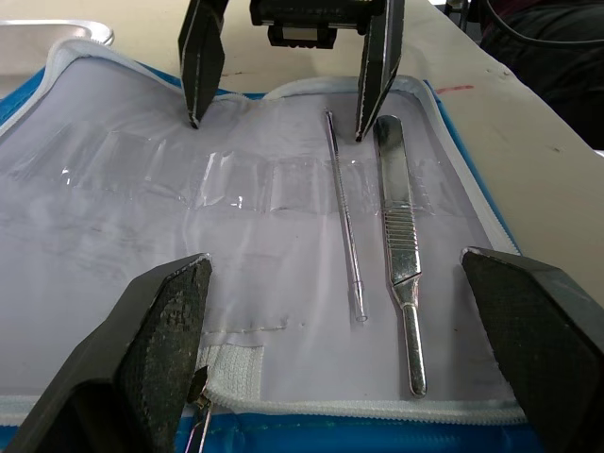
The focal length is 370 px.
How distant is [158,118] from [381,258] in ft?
0.361

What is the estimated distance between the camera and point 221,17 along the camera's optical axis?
170mm

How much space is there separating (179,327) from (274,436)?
0.094ft

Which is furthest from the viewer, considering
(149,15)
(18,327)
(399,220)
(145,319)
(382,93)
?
(149,15)

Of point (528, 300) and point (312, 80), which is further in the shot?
point (312, 80)

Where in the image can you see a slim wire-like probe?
[343,214]

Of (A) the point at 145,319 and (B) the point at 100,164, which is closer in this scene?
(A) the point at 145,319

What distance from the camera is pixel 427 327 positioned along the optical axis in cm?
8.8

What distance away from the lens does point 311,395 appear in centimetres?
7.7

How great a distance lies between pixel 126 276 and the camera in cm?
10.0

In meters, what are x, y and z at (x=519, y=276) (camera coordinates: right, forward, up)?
(0.044, 0.074, -0.010)

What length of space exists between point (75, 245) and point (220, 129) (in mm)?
71

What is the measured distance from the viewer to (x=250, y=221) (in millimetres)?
115

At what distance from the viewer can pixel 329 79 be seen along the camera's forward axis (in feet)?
0.558

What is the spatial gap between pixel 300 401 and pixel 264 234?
0.161 ft

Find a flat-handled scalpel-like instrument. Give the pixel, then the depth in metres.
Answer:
(398, 247), 0.104 metres

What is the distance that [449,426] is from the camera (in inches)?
2.88

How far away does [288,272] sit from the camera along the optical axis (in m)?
0.101

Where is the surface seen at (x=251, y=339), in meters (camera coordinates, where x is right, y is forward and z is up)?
(-0.012, 0.089, -0.027)
